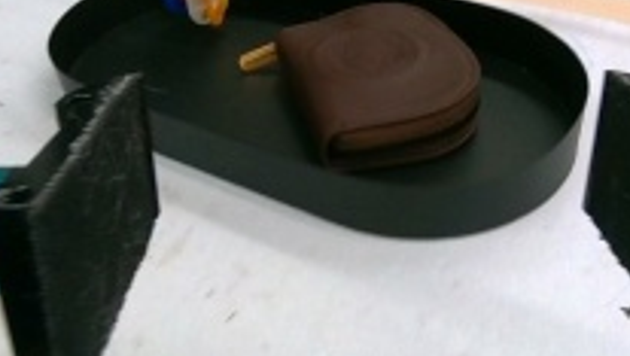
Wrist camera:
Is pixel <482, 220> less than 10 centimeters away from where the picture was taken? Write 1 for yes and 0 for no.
0

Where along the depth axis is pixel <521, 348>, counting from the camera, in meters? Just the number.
0.227

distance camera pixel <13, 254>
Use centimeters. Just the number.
7.4

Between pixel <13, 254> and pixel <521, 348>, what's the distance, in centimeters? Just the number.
19.2

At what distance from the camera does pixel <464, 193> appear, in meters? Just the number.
0.249

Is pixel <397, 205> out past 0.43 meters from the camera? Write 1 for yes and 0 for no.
0

